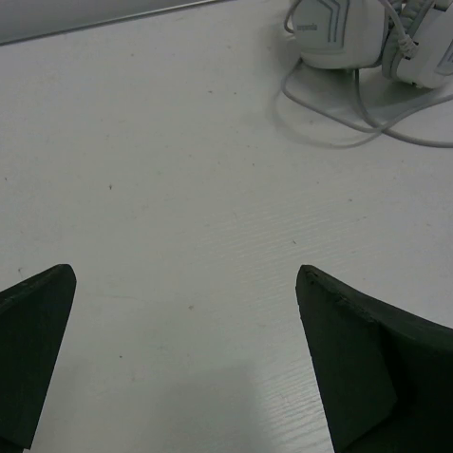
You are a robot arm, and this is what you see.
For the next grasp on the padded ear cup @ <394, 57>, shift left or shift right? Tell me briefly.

Horizontally, the padded ear cup @ <394, 57> is offset from the gripper to the right.

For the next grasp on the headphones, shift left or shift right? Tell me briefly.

Horizontally, the headphones is offset from the gripper to the right.

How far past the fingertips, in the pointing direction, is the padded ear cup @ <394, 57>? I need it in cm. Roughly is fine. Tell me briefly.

The axial distance from the jaws to the padded ear cup @ <394, 57> is 21 centimeters.

